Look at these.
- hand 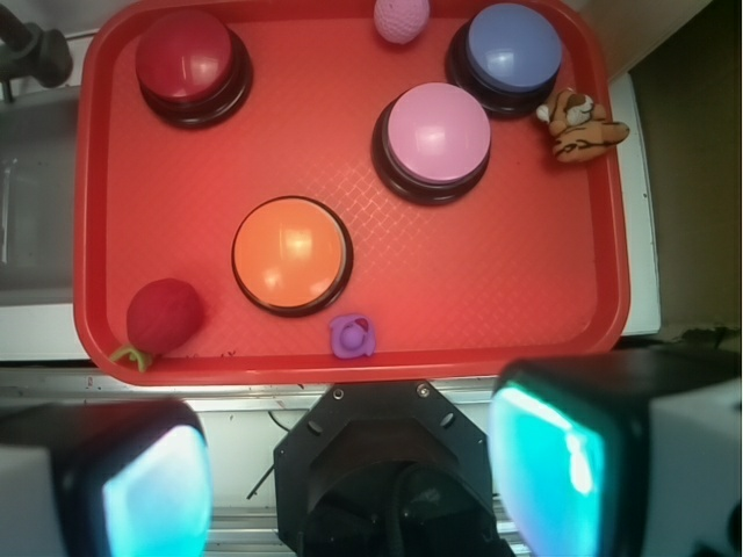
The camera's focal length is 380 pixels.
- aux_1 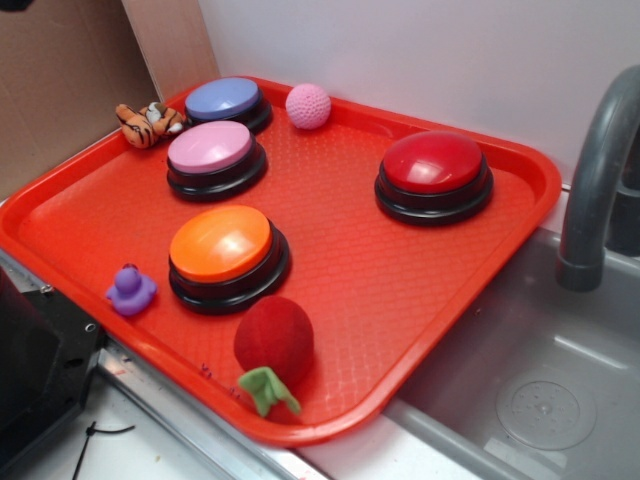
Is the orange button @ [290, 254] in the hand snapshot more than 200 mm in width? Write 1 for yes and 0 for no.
0
